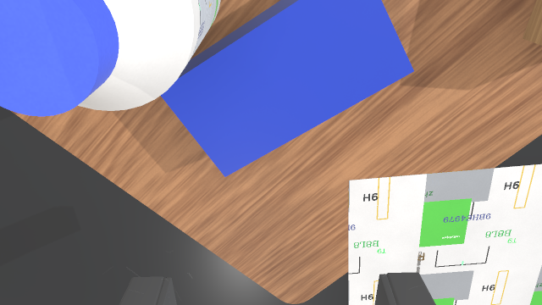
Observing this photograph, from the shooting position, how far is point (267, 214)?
25.2 cm

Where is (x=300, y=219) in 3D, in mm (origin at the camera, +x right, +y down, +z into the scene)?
(19, 42, 254)

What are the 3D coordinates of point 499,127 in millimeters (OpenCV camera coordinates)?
(130, -14, 227)

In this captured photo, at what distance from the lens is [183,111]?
18.5cm

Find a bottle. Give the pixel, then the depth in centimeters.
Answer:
(88, 48), 8.1 centimeters

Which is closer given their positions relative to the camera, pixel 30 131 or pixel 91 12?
pixel 91 12

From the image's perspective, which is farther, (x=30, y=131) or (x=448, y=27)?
(x=30, y=131)

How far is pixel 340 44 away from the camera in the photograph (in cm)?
17.2

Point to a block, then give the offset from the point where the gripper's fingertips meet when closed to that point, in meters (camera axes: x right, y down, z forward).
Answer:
[285, 76], offset (0.005, -0.074, 0.068)

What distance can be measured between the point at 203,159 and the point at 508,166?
18.2 centimetres

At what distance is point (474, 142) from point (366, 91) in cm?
9.2

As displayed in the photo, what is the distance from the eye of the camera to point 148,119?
0.221 meters

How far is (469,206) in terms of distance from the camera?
0.251 metres

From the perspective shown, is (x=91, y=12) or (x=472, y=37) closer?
(x=91, y=12)

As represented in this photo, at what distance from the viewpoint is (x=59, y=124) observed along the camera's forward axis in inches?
8.70

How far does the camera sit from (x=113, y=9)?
0.302ft

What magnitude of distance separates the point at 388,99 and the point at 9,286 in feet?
0.919

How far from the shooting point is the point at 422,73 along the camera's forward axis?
0.211m

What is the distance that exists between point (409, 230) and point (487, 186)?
0.054 m
